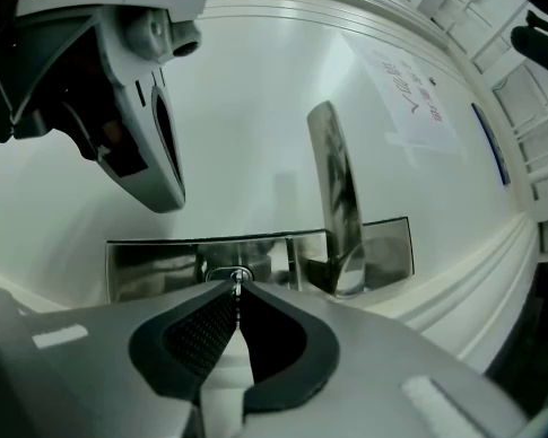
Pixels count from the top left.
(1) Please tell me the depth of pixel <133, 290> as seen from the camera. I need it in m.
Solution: 0.122 metres
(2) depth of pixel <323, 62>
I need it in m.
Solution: 0.208 metres
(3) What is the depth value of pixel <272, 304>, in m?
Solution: 0.084 metres
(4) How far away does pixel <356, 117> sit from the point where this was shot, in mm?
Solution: 198 millimetres
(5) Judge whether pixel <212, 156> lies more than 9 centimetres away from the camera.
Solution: yes
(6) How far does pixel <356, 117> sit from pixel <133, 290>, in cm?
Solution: 32.1 centimetres
